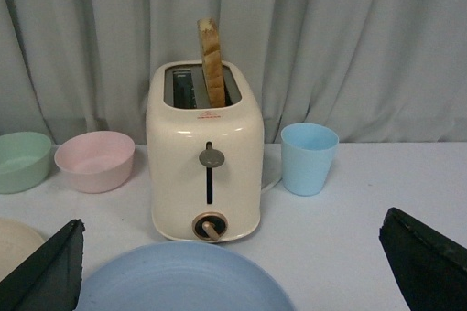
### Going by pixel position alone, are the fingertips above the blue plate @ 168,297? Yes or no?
Yes

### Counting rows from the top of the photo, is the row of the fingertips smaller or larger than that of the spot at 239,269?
Smaller

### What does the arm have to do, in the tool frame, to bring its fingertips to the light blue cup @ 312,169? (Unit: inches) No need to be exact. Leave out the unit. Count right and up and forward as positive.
(+6, -8, +13)

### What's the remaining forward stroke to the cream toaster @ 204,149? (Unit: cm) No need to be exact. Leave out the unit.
23

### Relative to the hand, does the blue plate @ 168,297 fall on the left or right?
left

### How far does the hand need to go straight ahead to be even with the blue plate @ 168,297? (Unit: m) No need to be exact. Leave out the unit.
0.16

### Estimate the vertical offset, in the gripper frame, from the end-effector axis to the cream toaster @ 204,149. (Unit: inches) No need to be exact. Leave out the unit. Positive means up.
-5

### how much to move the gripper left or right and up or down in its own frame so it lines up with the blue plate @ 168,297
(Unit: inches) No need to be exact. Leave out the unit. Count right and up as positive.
(-1, -10)

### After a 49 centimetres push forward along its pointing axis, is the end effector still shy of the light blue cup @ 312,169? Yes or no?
No

